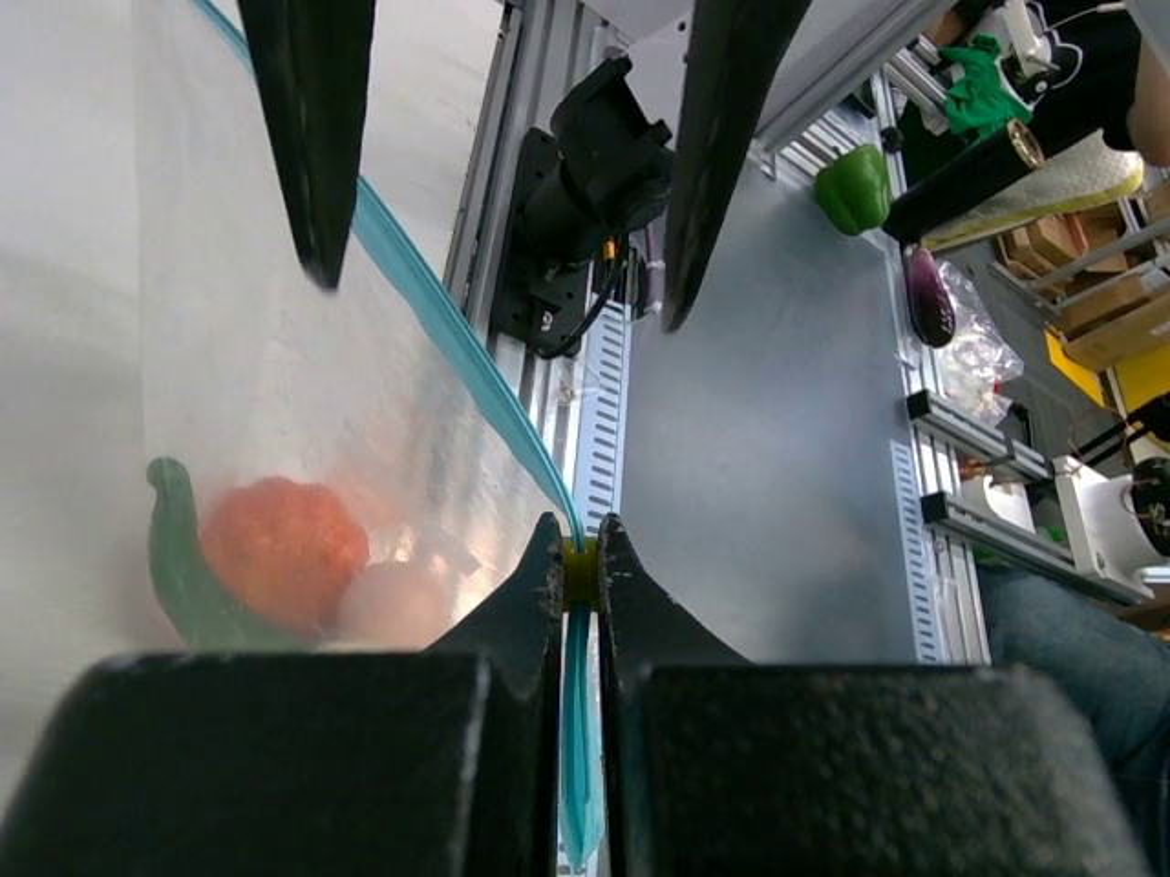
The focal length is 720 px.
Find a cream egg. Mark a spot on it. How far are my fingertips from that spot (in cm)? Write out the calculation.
Where the fingertips would meet: at (582, 529), depth ≈ 14.9 cm
Cream egg: at (393, 605), depth ≈ 38.2 cm
Ahead = object depth − fingertip depth = 38.2 − 14.9 = 23.3 cm
Right of the fingertips ≈ -10.4 cm
Down from the fingertips ≈ 6.9 cm
Straight-line distance = √(ahead² + right² + down²) = √(23.3² + (-10.4)² + 6.9²) = 26.4 cm
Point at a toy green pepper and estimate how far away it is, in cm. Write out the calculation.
Position in the image: (854, 183)
Edge pixels: (838, 156), (874, 227)
Span in pixels = √((874 − 838)² + (227 − 156)²) = 80 px
Real span ≈ 9.0 cm
Distance from the camera = focal length × real span / span in pixels = 720 × 9.0 / 80 = 81.0 cm
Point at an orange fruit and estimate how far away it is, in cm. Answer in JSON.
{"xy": [284, 550], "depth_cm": 35.6}
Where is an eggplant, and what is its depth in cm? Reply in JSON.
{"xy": [931, 302], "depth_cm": 84.7}
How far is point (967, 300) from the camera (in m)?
1.162
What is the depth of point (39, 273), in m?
0.347
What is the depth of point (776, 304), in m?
0.704
